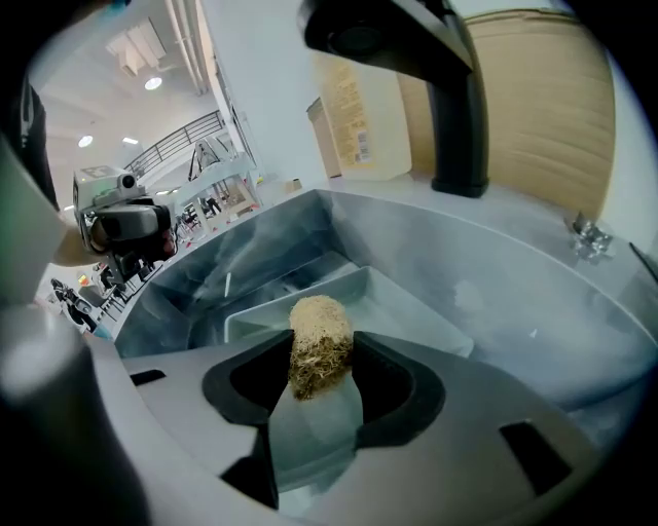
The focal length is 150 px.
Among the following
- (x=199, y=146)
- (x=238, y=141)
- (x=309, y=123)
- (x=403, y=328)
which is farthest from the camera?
(x=238, y=141)

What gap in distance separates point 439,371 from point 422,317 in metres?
0.124

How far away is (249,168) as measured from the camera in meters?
0.921

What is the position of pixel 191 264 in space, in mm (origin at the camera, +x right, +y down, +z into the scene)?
(-224, 11, 209)

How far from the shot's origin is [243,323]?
0.157 metres

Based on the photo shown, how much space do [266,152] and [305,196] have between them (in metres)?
1.239

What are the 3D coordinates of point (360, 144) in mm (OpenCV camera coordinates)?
(42, -143, 167)

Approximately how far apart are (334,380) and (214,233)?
27.2 cm

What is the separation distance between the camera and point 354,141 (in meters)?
0.171

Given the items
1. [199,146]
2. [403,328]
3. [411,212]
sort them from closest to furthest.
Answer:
[411,212]
[403,328]
[199,146]

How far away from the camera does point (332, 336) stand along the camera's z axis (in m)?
0.088

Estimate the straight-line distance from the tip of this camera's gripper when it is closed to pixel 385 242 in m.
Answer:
0.117

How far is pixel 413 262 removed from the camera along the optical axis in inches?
5.50

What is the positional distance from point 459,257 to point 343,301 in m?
0.155

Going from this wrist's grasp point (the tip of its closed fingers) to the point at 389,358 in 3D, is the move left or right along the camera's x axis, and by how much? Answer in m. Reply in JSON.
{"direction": "right", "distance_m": 0.033}

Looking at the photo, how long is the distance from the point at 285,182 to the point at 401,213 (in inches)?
39.19

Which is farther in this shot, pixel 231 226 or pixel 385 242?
pixel 231 226

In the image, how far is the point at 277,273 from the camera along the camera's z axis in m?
0.295

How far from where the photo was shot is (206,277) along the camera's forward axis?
0.753 feet

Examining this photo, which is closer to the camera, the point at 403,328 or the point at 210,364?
the point at 210,364

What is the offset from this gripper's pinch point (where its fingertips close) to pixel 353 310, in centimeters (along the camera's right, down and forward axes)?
(4.2, 1.9, 9.5)

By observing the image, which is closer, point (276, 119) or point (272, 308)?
point (272, 308)

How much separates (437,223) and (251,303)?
290 millimetres

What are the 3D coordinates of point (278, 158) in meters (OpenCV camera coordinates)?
(-0.334, -0.677, 0.927)

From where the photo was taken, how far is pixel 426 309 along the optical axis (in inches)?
5.75

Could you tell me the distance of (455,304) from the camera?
11.0 cm

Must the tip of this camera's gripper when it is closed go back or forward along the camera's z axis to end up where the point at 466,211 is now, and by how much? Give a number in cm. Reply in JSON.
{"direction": "back", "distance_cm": 2.2}
